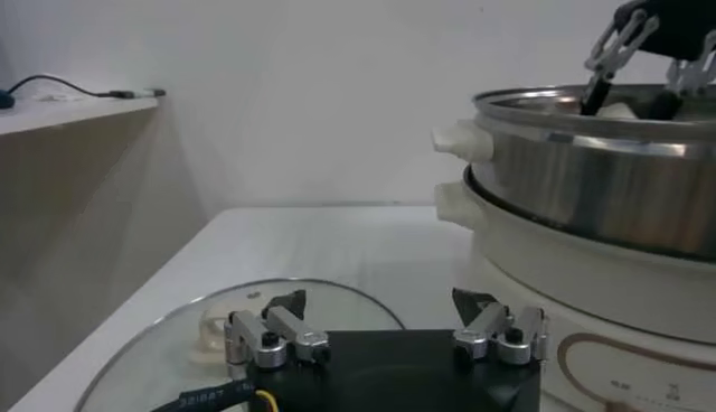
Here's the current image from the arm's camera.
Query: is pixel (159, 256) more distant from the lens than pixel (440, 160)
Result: Yes
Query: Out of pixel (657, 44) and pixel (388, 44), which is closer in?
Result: Pixel (657, 44)
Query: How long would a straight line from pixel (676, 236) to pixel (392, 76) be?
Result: Approximately 0.493 m
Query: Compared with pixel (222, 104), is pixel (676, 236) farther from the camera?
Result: No
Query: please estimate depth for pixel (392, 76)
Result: Approximately 0.616 m
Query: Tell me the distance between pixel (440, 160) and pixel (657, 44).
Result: Approximately 0.366 m
